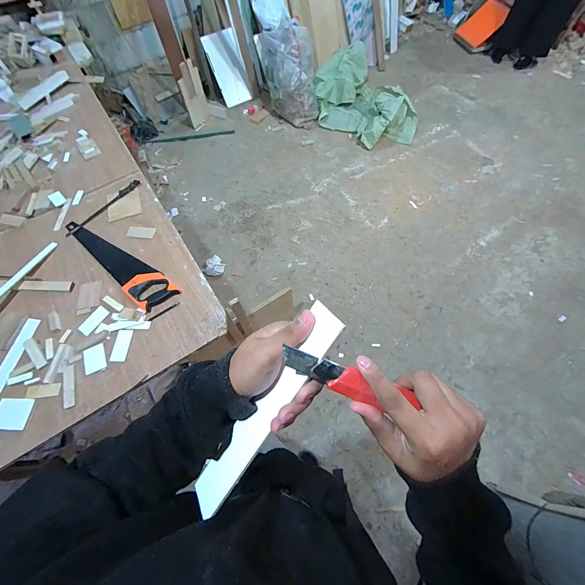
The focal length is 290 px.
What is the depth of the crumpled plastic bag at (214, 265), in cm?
179.2
